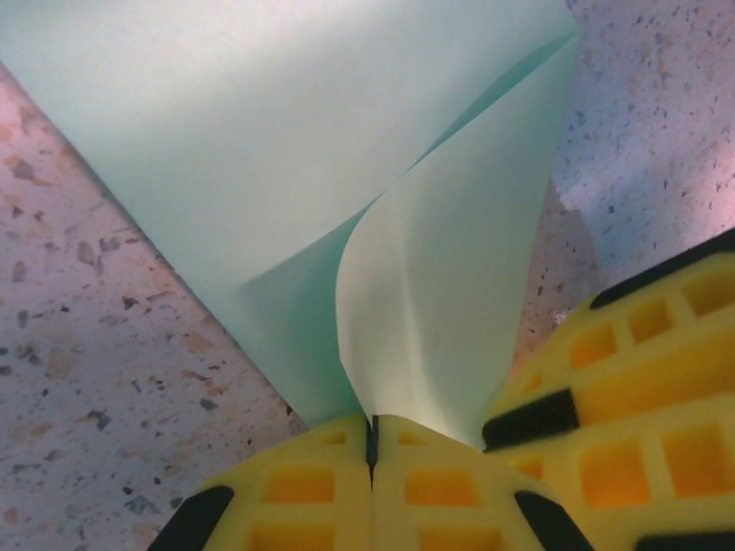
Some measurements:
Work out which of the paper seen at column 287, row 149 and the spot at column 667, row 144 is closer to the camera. the paper seen at column 287, row 149
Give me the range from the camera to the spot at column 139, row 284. 73mm
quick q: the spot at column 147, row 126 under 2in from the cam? no
